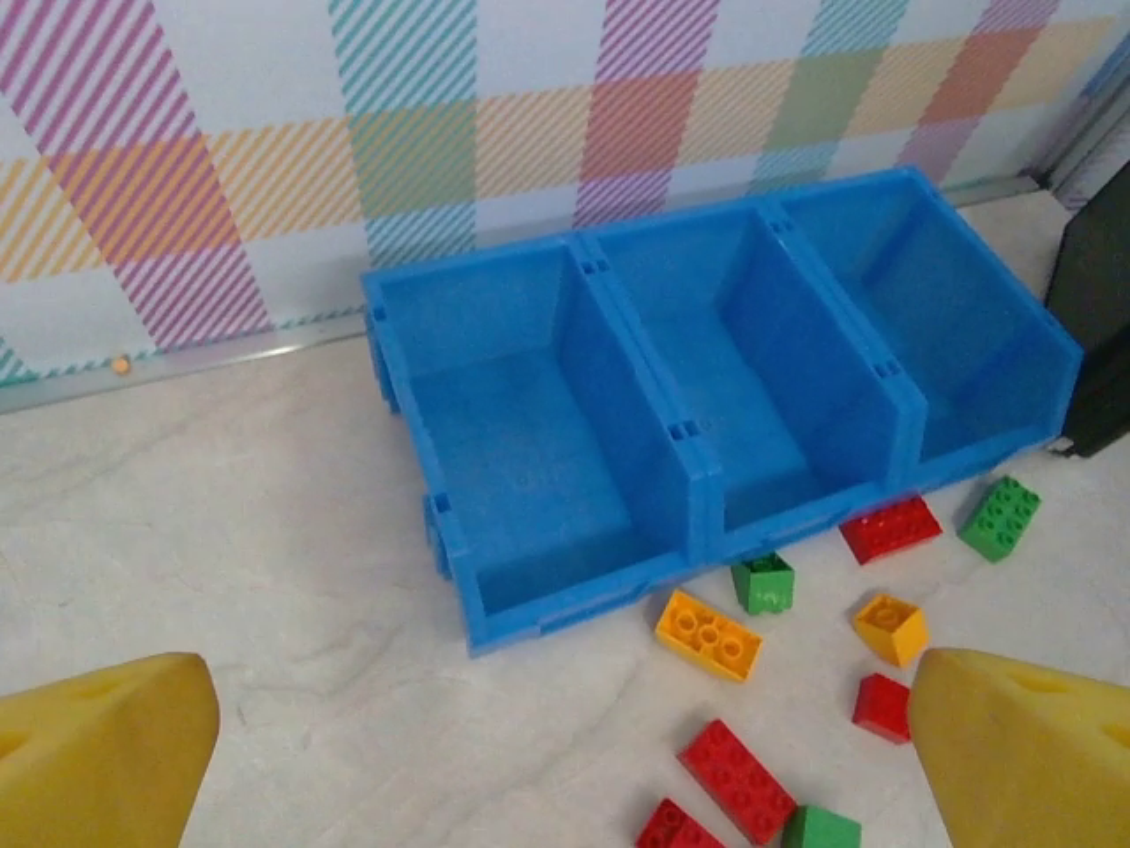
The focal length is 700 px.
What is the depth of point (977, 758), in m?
0.08
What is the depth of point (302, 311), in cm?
57.0
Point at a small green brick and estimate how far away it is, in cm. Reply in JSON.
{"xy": [994, 529], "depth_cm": 50.5}
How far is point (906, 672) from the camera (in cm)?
46.1
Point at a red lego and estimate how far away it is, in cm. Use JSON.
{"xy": [738, 785], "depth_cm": 40.0}
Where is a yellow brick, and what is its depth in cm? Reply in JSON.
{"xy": [696, 631], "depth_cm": 44.5}
